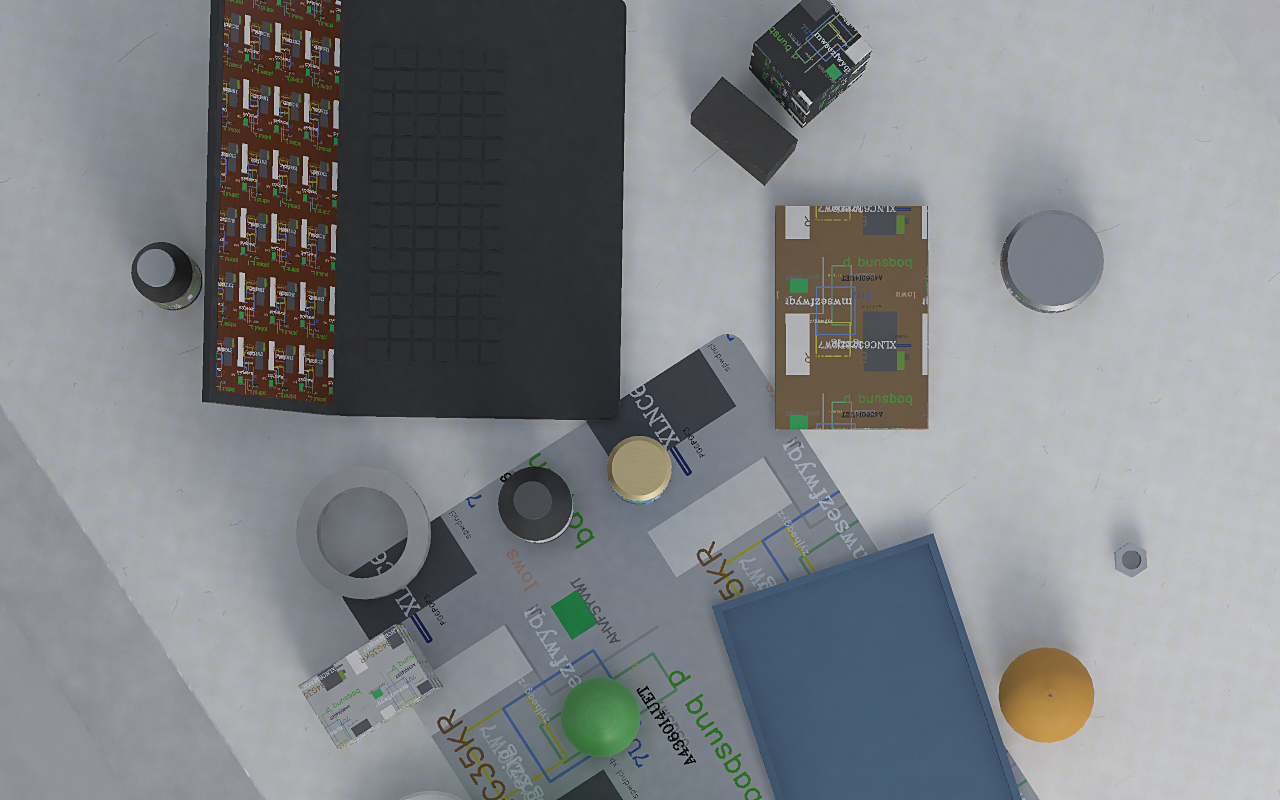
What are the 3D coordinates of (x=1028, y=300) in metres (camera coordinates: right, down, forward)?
(0.325, -0.083, 4.099)

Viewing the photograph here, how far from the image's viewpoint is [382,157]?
4.127 m

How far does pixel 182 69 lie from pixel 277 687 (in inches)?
20.78

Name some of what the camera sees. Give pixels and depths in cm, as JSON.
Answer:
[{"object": "can", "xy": [639, 470], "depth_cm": 399.1}]

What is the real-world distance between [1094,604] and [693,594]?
33.7cm

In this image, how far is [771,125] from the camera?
159.59 inches

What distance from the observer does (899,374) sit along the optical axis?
4118 millimetres

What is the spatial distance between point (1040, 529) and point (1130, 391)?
139 millimetres

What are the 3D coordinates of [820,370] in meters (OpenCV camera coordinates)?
(0.152, -0.025, 4.118)

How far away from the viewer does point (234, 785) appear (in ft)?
15.483

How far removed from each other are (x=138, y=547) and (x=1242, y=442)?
933 mm

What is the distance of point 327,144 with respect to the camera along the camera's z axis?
4101mm

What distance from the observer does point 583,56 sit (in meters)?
4.131

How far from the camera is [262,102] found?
3.998 metres

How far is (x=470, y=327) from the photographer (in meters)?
4.119
